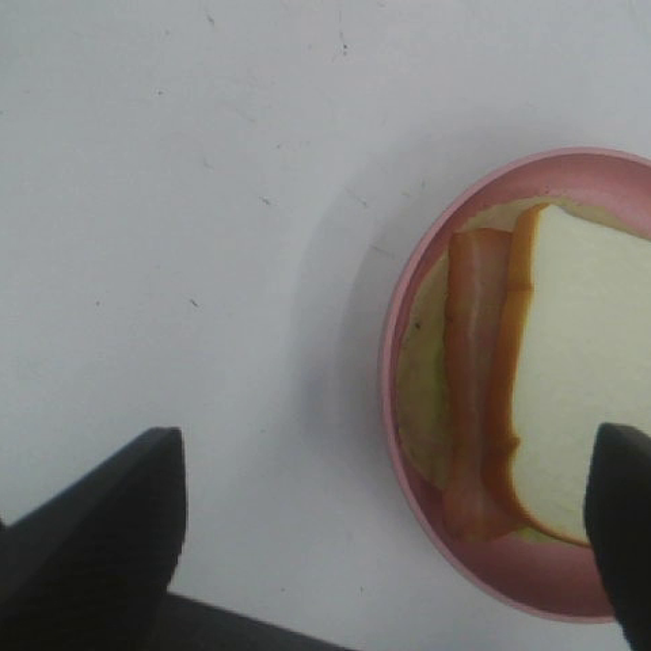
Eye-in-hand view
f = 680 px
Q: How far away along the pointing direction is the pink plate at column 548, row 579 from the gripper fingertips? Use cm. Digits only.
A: 14.1
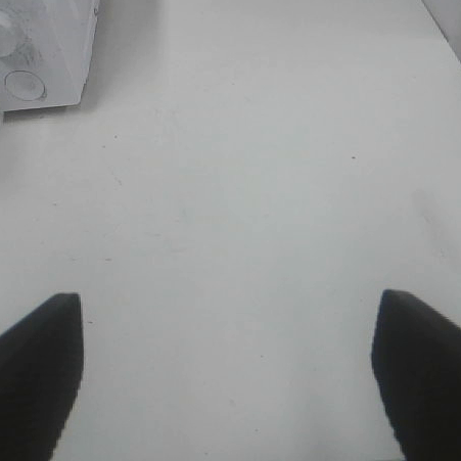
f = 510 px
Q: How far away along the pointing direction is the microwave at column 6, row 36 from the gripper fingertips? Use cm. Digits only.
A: 35.7
